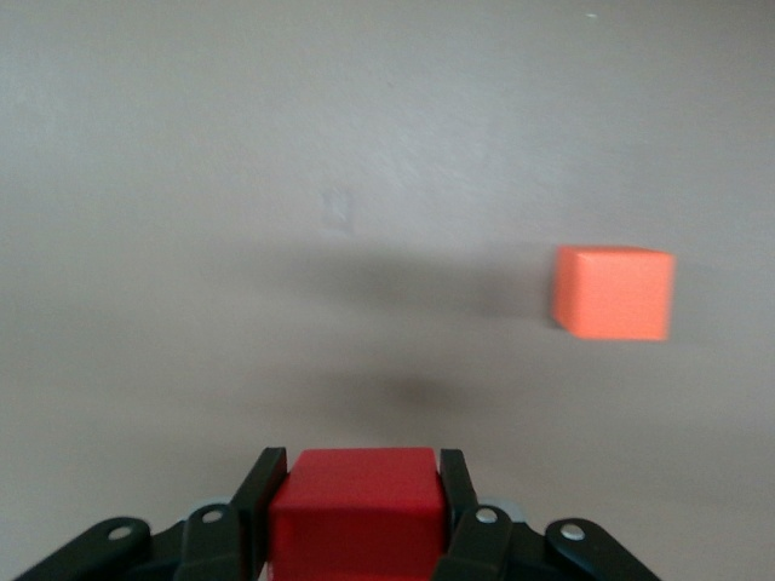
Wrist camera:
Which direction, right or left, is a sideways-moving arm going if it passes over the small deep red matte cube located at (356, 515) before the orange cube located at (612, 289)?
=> right
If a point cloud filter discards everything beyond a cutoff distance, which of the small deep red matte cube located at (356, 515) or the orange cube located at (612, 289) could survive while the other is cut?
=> the small deep red matte cube
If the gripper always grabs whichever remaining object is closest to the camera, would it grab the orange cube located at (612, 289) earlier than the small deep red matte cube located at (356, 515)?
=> no
